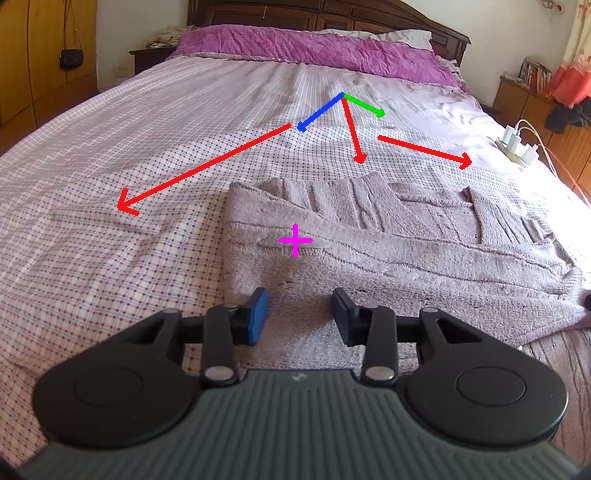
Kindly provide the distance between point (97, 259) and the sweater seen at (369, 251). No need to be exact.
about 0.22m
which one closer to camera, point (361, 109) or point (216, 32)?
point (361, 109)
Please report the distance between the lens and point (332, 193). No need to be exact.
about 0.28m
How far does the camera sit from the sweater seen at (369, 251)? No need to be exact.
about 0.21m
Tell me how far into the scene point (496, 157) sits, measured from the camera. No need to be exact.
about 0.57m
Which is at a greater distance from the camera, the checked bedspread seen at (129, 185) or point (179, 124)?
point (179, 124)
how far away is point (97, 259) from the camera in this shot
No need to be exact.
about 0.17m
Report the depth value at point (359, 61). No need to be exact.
about 1.23m
